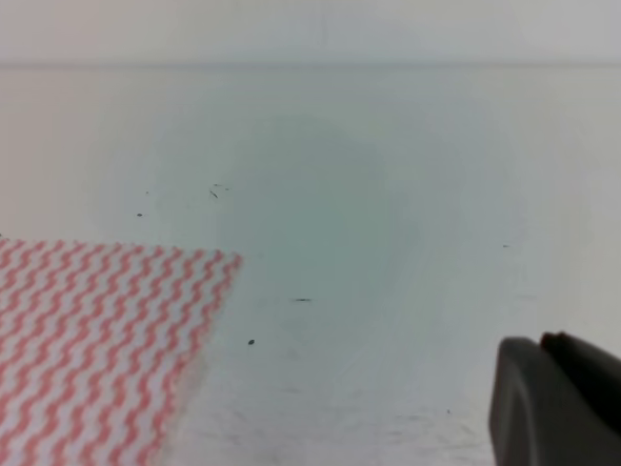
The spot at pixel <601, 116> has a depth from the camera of 57.8 centimetres.
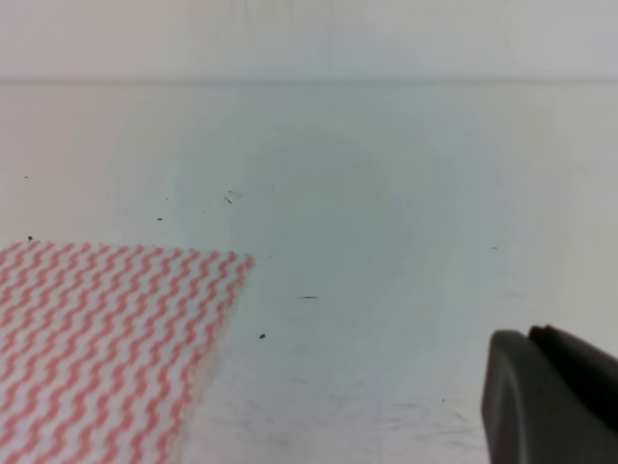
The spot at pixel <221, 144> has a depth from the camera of 57.7 centimetres.
